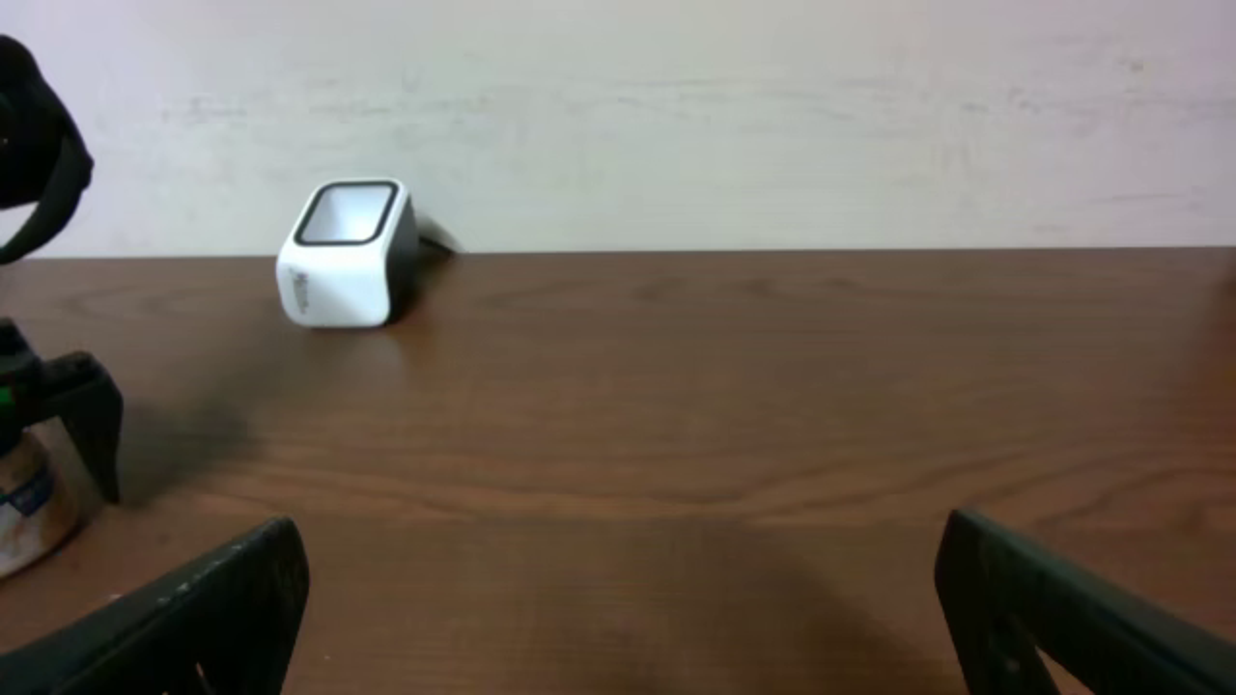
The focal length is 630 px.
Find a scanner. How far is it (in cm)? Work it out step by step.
Position in the image: (348, 251)
Edge pixels: (279, 253), (416, 253)
Apparent span = 416 - 279 = 137 px
Real span ≈ 10.3 cm
Depth = focal length · real span / apparent span = 630 · 10.3 / 137 = 47.4 cm
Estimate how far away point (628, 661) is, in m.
0.251
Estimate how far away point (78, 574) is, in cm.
29.7
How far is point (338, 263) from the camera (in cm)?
46.1
